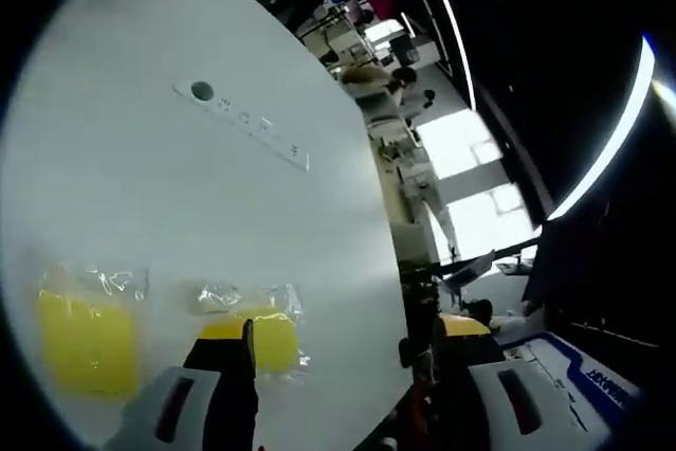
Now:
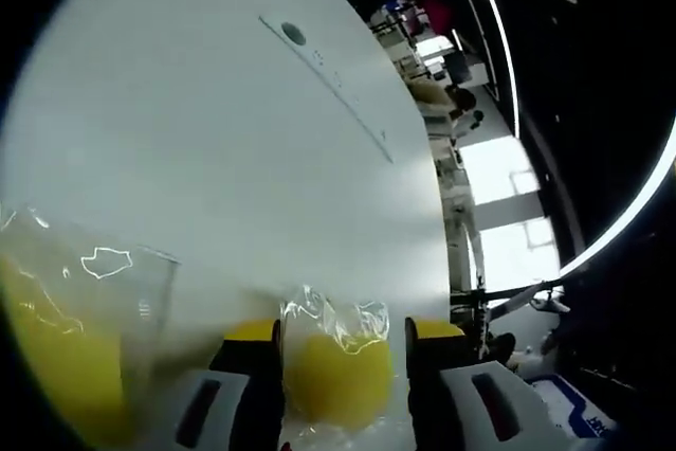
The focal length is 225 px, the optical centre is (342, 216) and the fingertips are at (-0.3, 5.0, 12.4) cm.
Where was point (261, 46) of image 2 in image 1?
[173, 111]
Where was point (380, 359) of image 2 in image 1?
[285, 326]
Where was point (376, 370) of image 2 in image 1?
[281, 334]
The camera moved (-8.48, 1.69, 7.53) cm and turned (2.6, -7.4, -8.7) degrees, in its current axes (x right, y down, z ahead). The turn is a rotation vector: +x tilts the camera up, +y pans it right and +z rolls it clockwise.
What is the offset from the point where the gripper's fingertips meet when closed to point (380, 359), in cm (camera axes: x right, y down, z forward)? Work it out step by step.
Same point in image 1: (285, 326)
Lens distortion: too large to triangulate
Depth by eye ≈ 13.9 cm
Right of the camera ≈ 2.8 cm
Down from the camera ≈ 10.5 cm
Offset = (right, down, depth) - fingertips = (2.8, 10.5, 13.9) - (-0.3, 5.0, 12.4) = (3.1, 5.5, 1.5) cm
Between the fingers? no
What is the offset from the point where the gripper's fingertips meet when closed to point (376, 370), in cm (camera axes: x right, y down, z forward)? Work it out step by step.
Same point in image 1: (281, 334)
Lens distortion: too large to triangulate
Depth by eye ≈ 13.2 cm
Right of the camera ≈ 2.4 cm
Down from the camera ≈ 11.0 cm
Offset = (right, down, depth) - fingertips = (2.4, 11.0, 13.2) - (-0.3, 5.0, 12.4) = (2.7, 6.0, 0.8) cm
Between the fingers? no
